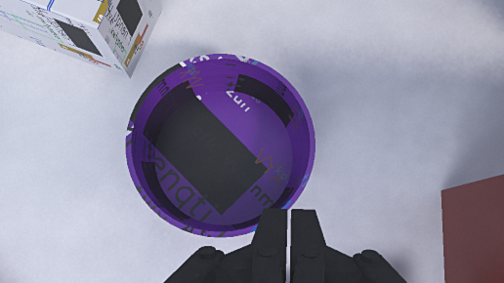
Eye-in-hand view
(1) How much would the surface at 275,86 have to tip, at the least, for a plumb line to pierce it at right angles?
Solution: 86°
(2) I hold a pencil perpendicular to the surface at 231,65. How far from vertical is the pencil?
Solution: 87°
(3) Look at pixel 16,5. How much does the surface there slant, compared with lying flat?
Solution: 90°
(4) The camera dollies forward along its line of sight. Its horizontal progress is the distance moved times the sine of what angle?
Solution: 13°
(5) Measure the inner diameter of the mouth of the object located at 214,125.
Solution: 3 in
